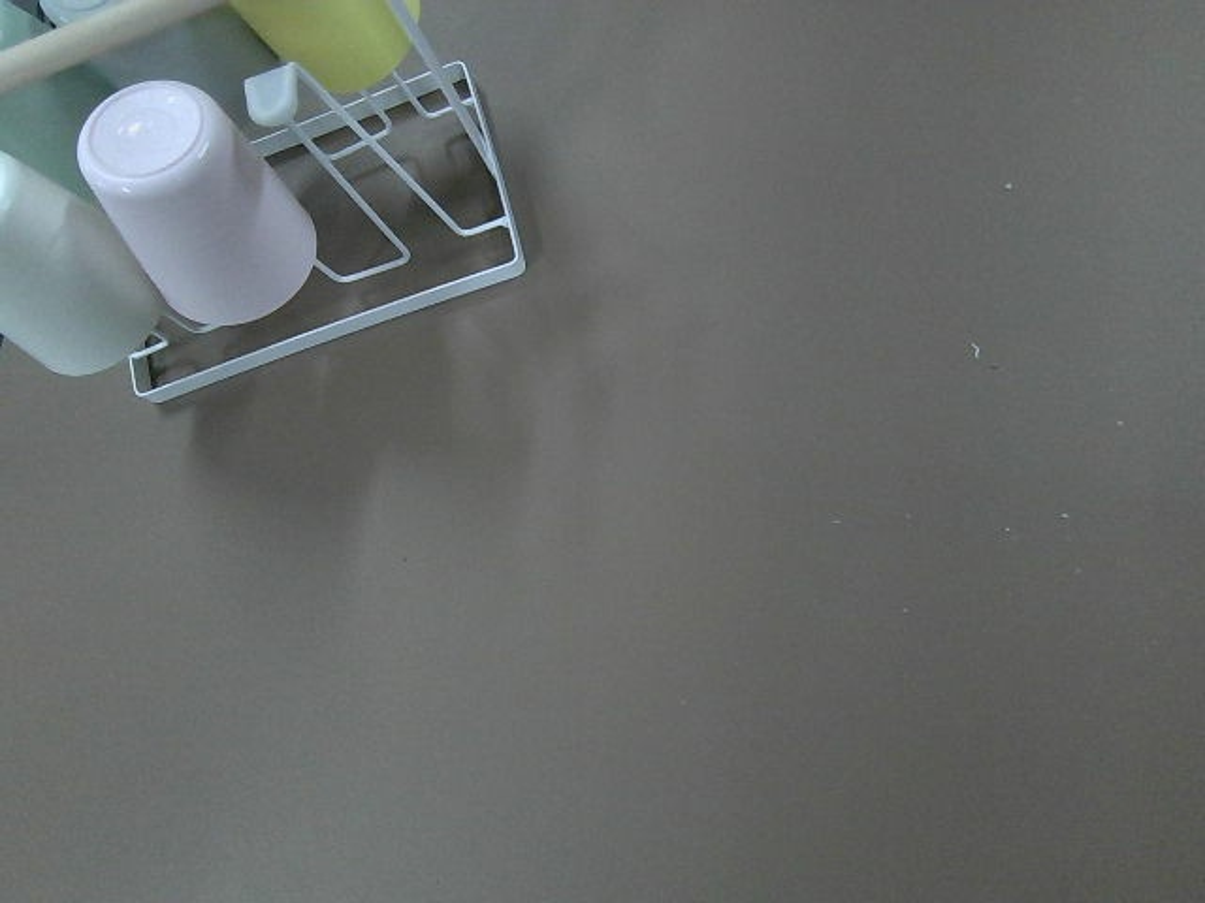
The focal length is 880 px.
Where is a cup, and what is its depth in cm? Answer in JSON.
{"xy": [202, 211], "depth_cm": 34.4}
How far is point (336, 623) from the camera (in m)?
0.44
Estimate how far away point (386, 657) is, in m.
0.43
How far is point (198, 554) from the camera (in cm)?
46.8
